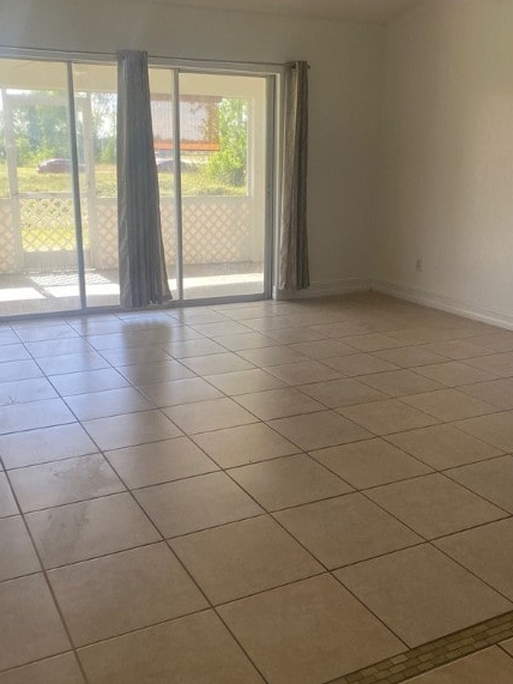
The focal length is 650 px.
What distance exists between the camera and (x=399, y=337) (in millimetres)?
5065

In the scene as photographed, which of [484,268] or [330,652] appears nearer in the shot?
[330,652]

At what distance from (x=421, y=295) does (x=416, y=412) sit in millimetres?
2901

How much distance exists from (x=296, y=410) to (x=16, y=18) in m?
3.69

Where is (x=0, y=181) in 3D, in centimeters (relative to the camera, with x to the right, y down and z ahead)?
(-249, -156, 630)

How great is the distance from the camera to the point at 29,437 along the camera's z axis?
3158mm

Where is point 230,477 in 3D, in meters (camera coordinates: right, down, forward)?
(-0.11, 0.57, 2.78)

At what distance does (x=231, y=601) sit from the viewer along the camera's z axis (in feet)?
6.59

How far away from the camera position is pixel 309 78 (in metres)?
6.00

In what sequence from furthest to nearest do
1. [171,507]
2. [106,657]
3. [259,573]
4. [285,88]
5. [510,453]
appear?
1. [285,88]
2. [510,453]
3. [171,507]
4. [259,573]
5. [106,657]

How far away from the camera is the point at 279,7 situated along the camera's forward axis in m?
5.61

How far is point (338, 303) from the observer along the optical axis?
6.24 meters

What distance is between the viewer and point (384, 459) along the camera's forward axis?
9.72 feet

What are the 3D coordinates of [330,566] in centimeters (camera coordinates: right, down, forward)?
(24, 74, 219)

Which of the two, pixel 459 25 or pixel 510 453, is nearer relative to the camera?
pixel 510 453

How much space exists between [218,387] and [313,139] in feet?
10.7

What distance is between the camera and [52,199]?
634 cm

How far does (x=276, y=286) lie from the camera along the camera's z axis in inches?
250

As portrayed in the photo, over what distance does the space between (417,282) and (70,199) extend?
3420 mm

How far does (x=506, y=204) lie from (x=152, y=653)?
4.47 m

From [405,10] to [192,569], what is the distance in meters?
5.54

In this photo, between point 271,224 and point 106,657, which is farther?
point 271,224

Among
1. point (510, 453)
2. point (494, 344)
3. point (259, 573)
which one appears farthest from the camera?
point (494, 344)
